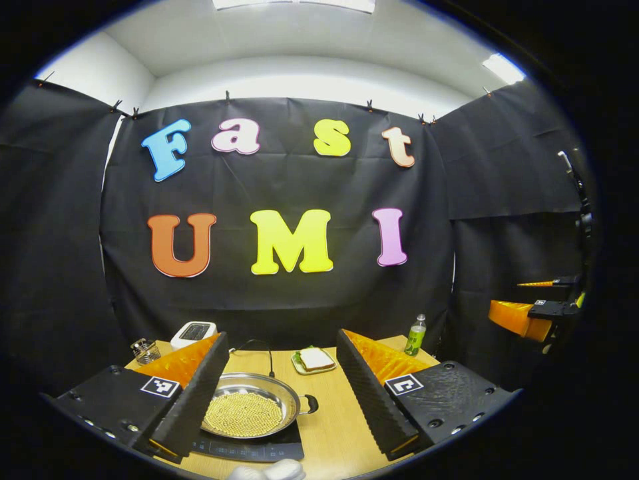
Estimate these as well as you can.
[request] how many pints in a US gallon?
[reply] 8 pints
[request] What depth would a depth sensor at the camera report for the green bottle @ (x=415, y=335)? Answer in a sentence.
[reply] By my estimate, the green bottle @ (x=415, y=335) is 0.614 m from the camera.
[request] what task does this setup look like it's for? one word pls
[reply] Cooking
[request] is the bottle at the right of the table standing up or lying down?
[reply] standing upright
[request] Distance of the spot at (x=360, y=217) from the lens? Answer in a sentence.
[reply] Looking through the camera, the spot at (x=360, y=217) is about 0.936 m away.
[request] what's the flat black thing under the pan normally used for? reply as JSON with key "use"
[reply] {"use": "heating cookware"}
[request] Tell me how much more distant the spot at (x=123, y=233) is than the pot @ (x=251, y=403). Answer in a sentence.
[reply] The depth offset of the spot at (x=123, y=233) relative to the pot @ (x=251, y=403) is 0.257 m.
